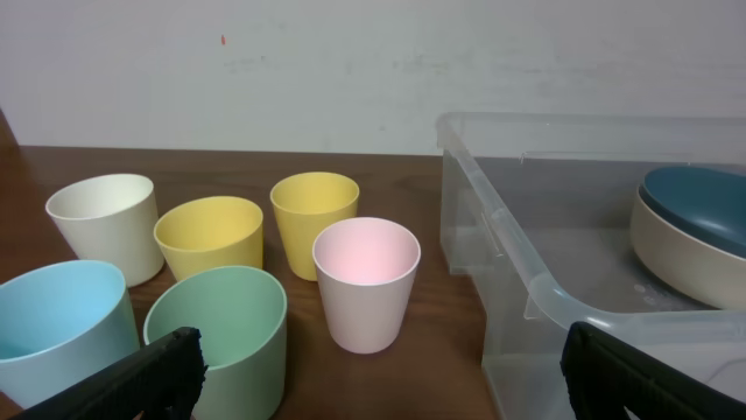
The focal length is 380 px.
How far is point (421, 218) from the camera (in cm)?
45.3
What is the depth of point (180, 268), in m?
0.27
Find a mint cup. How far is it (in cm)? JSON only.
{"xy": [229, 302], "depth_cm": 25.3}
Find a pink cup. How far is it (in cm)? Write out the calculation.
Position in the image: (366, 246)
Opposite edges: (359, 218), (386, 347)
Span in the image = √((386 − 359)² + (347 − 218)²) = 132 px
Real span ≈ 9.9 cm
Depth = focal length × real span / span in the image = 380 × 9.9 / 132 = 28.5 cm
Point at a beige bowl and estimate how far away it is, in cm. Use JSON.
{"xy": [703, 272], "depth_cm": 30.4}
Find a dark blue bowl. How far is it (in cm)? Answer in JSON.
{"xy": [695, 196], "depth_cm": 37.8}
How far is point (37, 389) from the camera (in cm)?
19.5
